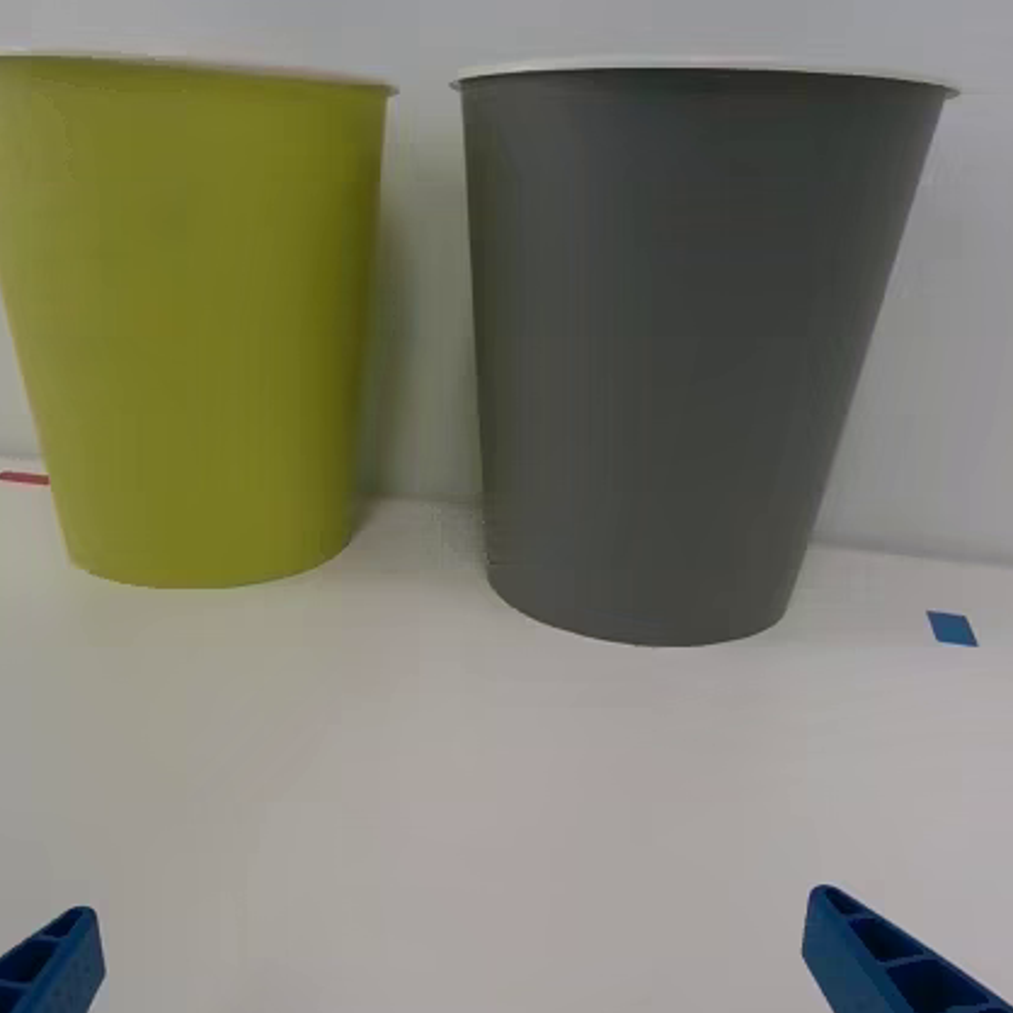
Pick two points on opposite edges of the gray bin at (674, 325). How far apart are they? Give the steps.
Actual size ≈ 22.9 cm
Edge pixels: (705, 66), (705, 641)
Apparent size = 641 - 66 = 575 px
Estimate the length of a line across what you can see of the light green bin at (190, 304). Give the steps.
Actual size ≈ 23.0 cm
Edge pixels: (118, 577), (167, 60)
Apparent size = sqrt((167 - 118)^2 + (577 - 60)^2) = 519 px
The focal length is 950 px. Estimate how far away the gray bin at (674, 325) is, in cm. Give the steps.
Distance from the camera = focal length * actual size / apparent size = 950 * 22.9 / 575 = 37.8 cm
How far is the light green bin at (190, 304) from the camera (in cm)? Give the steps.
Distance from the camera = focal length * actual size / apparent size = 950 * 23.0 / 519 = 42.1 cm
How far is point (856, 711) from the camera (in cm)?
38.8
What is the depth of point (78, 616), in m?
0.44
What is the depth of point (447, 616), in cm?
45.7
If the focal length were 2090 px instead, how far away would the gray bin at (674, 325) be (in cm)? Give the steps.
Distance from the camera = focal length * actual size / apparent size = 2090 * 22.9 / 575 = 83.2 cm
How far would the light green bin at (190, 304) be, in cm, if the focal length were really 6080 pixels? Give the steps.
Distance from the camera = focal length * actual size / apparent size = 6080 * 23.0 / 519 = 269.4 cm
